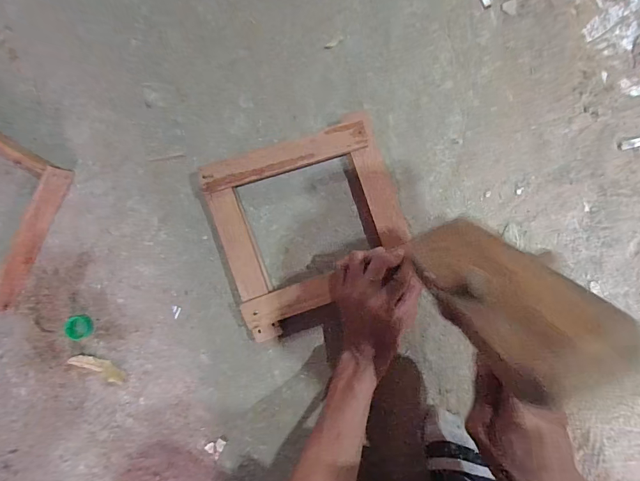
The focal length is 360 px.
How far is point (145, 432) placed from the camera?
48.7 cm

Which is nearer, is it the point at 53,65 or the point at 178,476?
the point at 178,476

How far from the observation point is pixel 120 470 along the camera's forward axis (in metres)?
0.486

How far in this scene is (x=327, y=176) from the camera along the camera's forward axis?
0.466 m

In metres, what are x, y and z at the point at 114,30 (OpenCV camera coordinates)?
(-0.287, -0.293, 0.505)

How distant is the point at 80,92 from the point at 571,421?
77.7 cm

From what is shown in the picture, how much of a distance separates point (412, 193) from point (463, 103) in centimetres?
13.2

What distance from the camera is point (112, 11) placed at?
0.507m

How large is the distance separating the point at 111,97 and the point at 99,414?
43.6cm

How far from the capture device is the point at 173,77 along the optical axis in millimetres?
492

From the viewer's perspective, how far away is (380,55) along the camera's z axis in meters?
0.461

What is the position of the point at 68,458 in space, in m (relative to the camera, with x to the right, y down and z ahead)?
(-0.344, 0.298, 0.494)

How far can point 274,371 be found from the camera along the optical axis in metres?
0.467

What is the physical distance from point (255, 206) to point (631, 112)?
20.03 inches

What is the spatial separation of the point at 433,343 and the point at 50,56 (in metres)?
0.664

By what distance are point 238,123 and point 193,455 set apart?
1.446 ft

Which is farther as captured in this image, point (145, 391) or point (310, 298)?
point (145, 391)

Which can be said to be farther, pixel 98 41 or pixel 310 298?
pixel 98 41

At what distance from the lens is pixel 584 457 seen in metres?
0.437

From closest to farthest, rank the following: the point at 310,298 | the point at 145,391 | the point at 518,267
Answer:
the point at 518,267 < the point at 310,298 < the point at 145,391

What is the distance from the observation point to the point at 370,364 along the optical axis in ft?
1.285

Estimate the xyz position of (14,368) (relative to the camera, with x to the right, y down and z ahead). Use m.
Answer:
(-0.441, 0.185, 0.522)

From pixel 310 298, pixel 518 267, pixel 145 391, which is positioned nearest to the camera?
pixel 518 267
